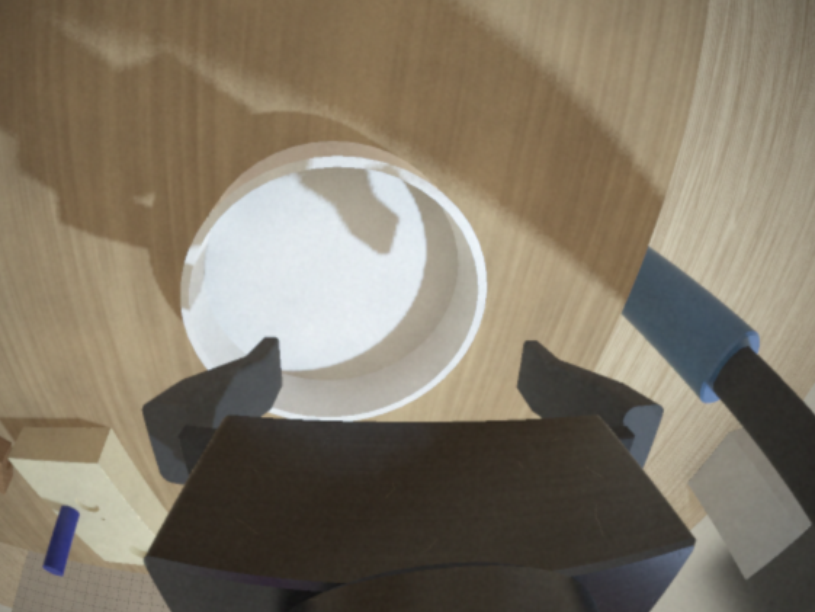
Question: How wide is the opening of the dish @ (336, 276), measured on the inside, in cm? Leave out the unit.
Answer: 13

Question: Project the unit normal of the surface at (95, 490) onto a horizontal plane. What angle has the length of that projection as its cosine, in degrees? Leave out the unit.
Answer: 90

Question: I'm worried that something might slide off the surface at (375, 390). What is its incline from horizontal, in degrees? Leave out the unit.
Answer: 90

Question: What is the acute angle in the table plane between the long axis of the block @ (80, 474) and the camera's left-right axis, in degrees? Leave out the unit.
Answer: 88

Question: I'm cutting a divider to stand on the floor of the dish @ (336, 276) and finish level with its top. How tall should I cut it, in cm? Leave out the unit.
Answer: 3

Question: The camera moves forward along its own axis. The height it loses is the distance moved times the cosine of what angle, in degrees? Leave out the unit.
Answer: 34

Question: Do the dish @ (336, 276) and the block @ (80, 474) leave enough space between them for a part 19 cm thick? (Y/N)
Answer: N

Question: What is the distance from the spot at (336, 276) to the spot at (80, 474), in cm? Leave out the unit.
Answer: 23

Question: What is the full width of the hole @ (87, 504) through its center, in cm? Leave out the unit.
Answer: 2

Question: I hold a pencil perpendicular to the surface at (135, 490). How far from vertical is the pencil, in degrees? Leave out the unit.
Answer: 90

